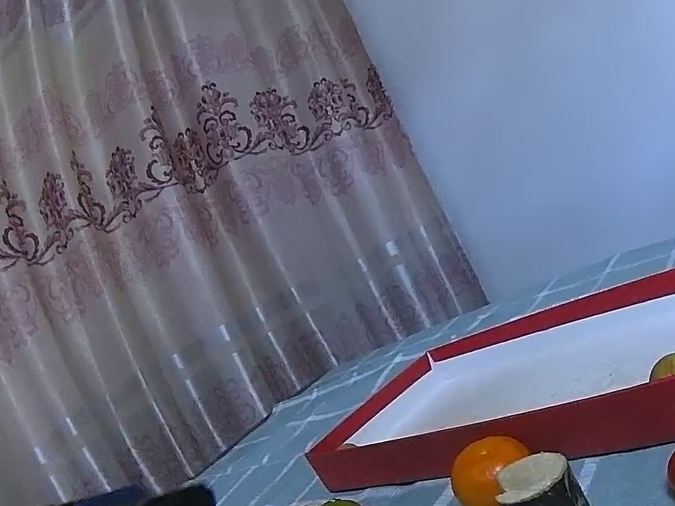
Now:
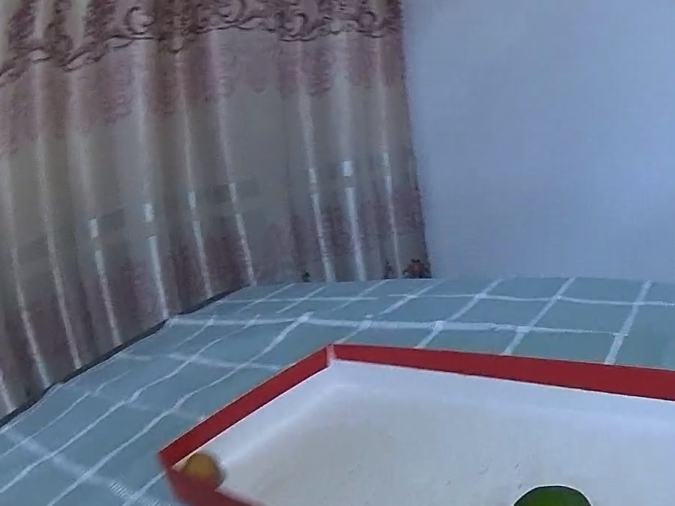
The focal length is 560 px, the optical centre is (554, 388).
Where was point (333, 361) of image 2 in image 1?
[434, 364]
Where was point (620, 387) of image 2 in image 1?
[667, 289]
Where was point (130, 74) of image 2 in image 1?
[169, 219]
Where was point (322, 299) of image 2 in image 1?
[408, 346]
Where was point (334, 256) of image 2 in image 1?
[404, 330]
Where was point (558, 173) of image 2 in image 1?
[578, 189]
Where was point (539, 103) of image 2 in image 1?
[539, 135]
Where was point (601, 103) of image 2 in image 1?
[592, 115]
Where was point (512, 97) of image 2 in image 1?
[514, 137]
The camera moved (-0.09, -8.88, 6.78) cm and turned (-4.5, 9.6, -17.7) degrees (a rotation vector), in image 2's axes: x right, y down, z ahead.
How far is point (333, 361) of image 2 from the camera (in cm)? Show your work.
Match in image 1: (434, 364)
Lens distortion: too large to triangulate
Depth ≈ 43.3 cm
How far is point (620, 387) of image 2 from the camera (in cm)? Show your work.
Match in image 1: (667, 289)
Lens distortion: small
With the camera's turn undone = (667, 289) rotated by (4.5, -9.6, 17.7) degrees = (605, 271)
Disparity in y = 271 - 387 = -116 px
Pixels from centre = 271 - 388 = -117 px
Depth = (focal length × move down - pixels from centre × move ahead) / disparity = (560 × (-8.88) - (-117) × 6.78) / (-116) = (-4972.8 - (-793.26)) / (-116) = -4179.54 / (-116) = 36.0 cm
